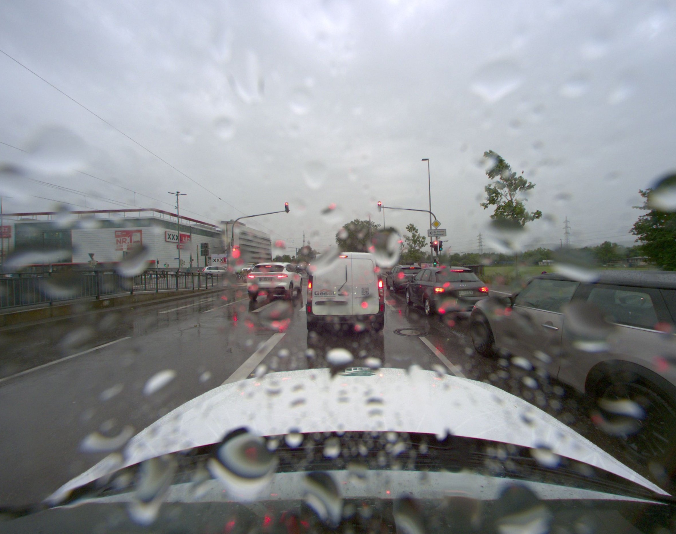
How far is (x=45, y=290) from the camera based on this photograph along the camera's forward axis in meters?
8.03

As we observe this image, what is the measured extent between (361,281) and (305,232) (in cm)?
159

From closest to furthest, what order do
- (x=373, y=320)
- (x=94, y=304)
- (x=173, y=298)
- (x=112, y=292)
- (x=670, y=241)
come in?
(x=373, y=320)
(x=94, y=304)
(x=112, y=292)
(x=173, y=298)
(x=670, y=241)

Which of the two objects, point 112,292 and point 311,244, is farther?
point 112,292

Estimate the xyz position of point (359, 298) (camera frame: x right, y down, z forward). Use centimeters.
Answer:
(48, 66, 587)

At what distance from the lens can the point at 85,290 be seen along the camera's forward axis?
9.25m

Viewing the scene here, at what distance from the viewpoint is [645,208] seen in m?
29.6

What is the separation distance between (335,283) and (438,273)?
10.1ft

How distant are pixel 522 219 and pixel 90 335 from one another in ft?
66.3

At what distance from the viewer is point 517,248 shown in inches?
630

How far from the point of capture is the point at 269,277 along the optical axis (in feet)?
38.1

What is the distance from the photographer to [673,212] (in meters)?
28.9

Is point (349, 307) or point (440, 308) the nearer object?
point (349, 307)

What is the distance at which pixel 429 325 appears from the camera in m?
7.27

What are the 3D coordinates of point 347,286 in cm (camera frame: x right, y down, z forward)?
(22, 41, 588)

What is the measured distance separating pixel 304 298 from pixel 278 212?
734 inches

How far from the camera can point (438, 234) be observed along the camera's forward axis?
2264cm

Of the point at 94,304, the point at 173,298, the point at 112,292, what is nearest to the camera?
the point at 94,304

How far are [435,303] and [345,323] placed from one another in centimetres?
294

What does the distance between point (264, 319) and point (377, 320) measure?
6918mm

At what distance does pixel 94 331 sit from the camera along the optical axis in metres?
9.33

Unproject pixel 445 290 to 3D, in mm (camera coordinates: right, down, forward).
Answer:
(2868, 613, 7257)
